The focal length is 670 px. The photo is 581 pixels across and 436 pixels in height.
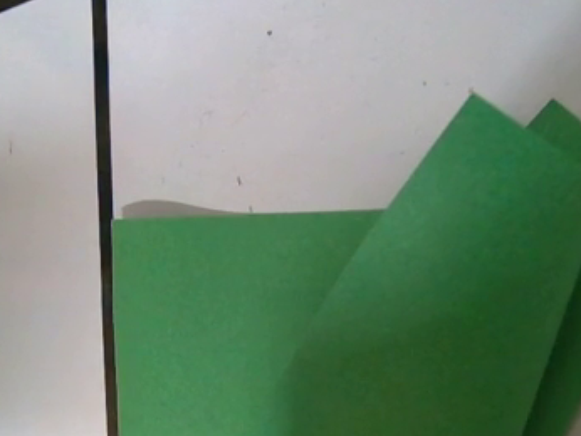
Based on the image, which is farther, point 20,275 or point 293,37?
point 20,275

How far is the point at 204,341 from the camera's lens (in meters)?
0.100

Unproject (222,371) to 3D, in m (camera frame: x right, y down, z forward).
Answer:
(-0.010, 0.023, 0.097)

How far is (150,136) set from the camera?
0.109m

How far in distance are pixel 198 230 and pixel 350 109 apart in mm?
30

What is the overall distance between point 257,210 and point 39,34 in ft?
0.203

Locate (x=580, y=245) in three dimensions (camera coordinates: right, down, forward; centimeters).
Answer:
(2.9, 0.3, 6.8)

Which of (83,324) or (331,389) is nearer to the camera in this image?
(331,389)

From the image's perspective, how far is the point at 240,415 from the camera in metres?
0.095

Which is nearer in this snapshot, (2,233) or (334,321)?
(334,321)

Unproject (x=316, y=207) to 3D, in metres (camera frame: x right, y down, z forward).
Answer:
(0.003, -0.001, 0.090)

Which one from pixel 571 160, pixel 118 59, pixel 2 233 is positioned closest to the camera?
pixel 571 160

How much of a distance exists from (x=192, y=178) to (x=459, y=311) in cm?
4.7

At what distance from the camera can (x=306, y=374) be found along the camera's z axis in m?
0.088

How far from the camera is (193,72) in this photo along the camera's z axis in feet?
0.338

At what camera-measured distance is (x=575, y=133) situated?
7.1 cm

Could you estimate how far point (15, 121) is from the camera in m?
0.131

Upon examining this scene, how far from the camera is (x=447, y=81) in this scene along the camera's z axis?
80 mm

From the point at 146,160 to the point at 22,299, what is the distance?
45mm

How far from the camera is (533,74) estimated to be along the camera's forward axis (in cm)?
7.4

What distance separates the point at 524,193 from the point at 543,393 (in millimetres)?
22

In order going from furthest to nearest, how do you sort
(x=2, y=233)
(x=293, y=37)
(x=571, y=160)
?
(x=2, y=233) → (x=293, y=37) → (x=571, y=160)
